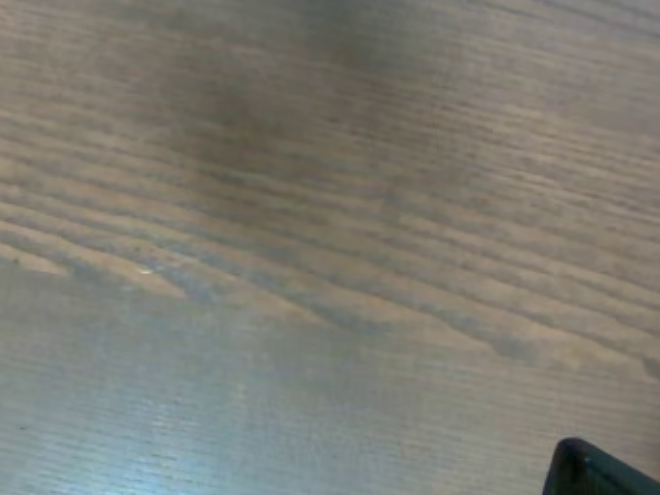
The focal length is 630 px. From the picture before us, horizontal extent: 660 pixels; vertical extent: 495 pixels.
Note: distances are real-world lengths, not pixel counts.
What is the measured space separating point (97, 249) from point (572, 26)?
292 millimetres

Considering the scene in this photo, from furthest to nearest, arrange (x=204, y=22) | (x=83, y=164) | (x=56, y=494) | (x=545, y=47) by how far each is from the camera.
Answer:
(x=545, y=47), (x=204, y=22), (x=83, y=164), (x=56, y=494)

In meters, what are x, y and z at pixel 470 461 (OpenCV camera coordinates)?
(0.070, 0.108, 0.325)

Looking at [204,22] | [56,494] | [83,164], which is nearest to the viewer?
[56,494]

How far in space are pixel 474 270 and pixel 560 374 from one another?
6.9 centimetres

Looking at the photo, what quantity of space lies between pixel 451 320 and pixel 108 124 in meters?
0.208

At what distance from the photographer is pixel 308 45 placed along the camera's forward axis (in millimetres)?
347

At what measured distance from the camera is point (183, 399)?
0.307 meters

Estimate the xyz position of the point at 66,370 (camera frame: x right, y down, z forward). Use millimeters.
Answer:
(-133, 62, 300)

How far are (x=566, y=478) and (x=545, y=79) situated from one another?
1.021 ft

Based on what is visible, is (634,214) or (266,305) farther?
(634,214)

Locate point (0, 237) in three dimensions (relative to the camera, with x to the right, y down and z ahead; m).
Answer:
(-0.170, -0.005, 0.304)

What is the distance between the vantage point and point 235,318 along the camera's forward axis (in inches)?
12.50

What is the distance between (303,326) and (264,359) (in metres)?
0.026

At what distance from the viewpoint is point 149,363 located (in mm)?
307

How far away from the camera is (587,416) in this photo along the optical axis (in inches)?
13.34

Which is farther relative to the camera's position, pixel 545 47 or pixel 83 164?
pixel 545 47

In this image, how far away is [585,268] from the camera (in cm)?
35.1

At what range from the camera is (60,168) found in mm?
315

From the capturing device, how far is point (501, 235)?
1.138 ft

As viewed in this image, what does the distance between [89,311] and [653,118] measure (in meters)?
0.325

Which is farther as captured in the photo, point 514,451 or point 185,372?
point 514,451

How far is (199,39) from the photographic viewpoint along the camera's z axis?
0.338 meters
